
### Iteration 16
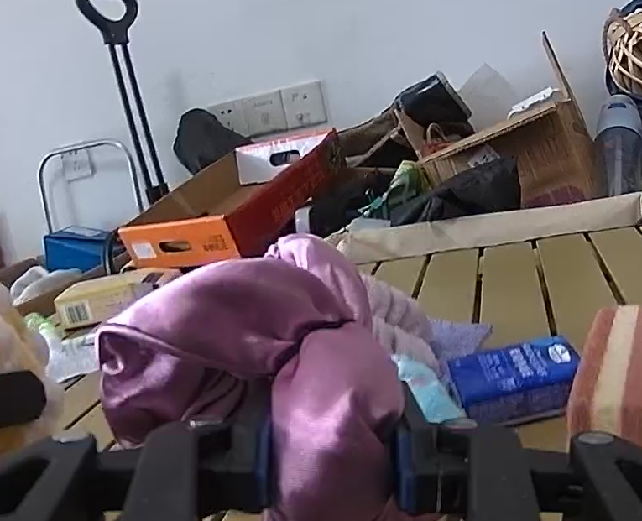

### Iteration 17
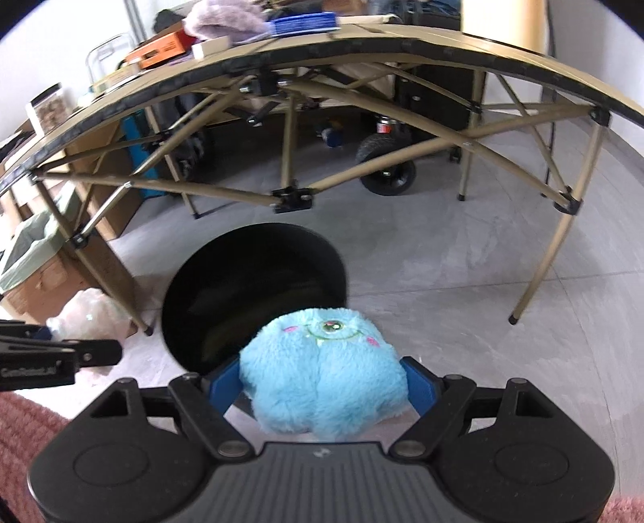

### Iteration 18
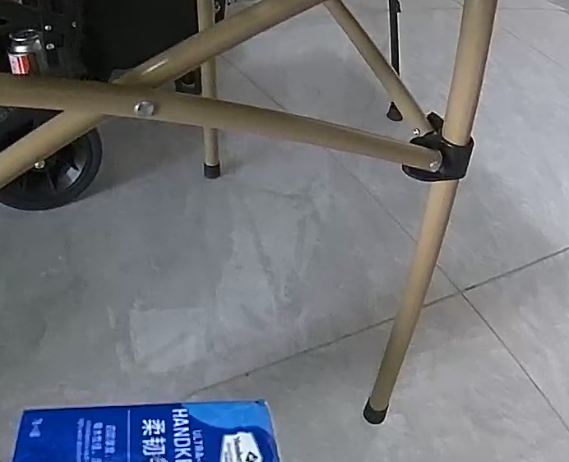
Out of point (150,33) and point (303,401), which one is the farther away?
Point (150,33).
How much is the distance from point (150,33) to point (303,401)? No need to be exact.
58 cm.
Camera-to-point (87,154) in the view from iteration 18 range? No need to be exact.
76 cm.
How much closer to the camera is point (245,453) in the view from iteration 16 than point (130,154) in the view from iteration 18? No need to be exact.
79 cm.
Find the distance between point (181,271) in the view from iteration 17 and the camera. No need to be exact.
34 cm.
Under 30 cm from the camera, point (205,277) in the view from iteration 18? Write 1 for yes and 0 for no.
0
